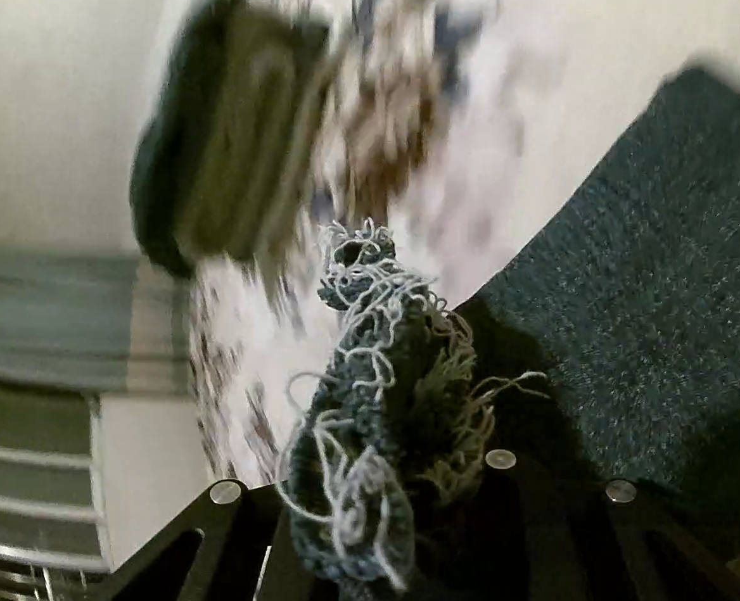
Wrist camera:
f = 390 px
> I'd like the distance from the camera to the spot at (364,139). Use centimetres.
29.3cm
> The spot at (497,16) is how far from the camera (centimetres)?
17.8cm
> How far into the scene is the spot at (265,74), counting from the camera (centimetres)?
32.1cm
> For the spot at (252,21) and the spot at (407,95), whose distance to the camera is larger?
The spot at (252,21)
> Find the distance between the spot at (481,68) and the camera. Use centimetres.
19.1cm
